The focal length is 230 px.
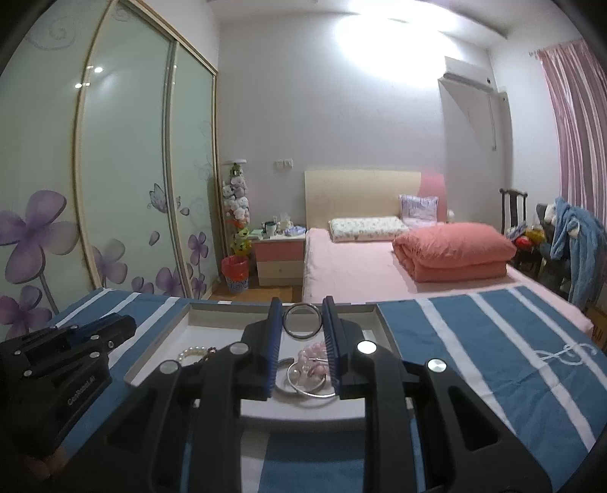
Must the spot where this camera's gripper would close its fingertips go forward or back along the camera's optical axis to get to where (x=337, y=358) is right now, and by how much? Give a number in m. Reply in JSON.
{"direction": "back", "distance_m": 0.054}

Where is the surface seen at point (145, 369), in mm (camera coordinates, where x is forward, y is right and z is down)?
(225, -208, 162)

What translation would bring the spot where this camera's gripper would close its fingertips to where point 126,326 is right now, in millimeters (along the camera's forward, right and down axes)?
(0, -133, 23)

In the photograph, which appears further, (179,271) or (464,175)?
(464,175)

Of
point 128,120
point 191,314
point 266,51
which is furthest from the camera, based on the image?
point 266,51

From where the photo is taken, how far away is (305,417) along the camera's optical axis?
0.639 feet

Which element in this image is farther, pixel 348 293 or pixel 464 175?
pixel 464 175

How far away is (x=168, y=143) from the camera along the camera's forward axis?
1.284 m

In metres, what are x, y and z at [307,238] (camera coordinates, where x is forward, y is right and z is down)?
(1.973, 0.039, -0.072)

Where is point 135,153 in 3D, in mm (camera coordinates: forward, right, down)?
(1008, -964, -539)

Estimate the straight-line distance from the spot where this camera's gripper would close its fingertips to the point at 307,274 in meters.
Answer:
1.200

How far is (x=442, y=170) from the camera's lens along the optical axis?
206.8 cm

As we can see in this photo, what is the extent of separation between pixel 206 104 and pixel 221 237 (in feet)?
4.507

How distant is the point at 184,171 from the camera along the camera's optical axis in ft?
5.117

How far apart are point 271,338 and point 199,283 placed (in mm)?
1938

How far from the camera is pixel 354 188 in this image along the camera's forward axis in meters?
2.114

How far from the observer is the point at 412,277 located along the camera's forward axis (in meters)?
1.168

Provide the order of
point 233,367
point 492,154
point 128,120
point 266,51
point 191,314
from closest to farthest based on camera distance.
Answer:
point 233,367 < point 191,314 < point 128,120 < point 266,51 < point 492,154

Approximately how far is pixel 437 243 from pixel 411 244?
0.579 ft

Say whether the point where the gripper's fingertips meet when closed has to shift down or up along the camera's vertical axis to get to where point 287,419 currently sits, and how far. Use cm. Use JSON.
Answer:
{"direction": "down", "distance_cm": 11.5}

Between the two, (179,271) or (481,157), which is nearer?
(179,271)

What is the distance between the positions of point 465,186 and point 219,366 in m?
2.840

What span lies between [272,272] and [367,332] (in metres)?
1.791

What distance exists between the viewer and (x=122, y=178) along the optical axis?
928 millimetres

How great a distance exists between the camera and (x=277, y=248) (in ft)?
6.605

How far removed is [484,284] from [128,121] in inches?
85.68

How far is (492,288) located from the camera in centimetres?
92.3
